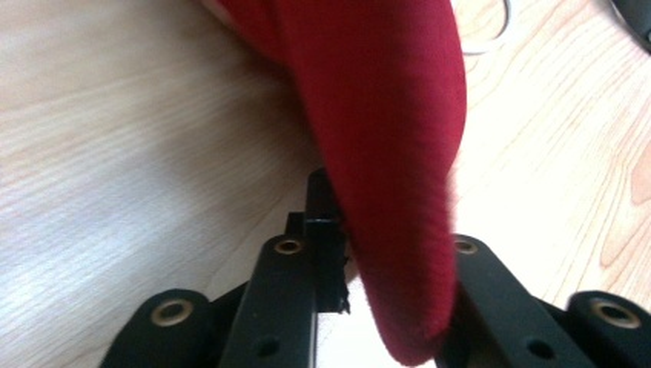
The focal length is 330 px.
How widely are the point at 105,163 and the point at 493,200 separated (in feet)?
0.582

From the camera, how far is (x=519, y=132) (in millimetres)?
197

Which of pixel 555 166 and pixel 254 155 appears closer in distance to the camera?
pixel 254 155

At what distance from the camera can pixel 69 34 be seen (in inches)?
5.61

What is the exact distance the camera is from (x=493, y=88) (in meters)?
0.206

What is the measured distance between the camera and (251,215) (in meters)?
0.134

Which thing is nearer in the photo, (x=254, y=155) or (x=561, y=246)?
(x=254, y=155)

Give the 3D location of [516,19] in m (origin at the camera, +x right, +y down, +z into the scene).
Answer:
(0.140, -0.121, 0.242)

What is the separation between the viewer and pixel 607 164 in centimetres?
20.8

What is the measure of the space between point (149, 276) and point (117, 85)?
8.2 cm

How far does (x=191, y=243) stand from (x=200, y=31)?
0.105 m

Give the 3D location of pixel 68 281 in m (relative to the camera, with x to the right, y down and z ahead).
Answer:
(-0.085, 0.032, 0.109)

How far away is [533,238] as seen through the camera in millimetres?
169

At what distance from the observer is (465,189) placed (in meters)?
0.169

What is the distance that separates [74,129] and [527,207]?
21.2cm

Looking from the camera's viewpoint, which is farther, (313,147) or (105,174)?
(313,147)

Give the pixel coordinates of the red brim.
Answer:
(384, 138)

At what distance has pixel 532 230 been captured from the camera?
0.171 m
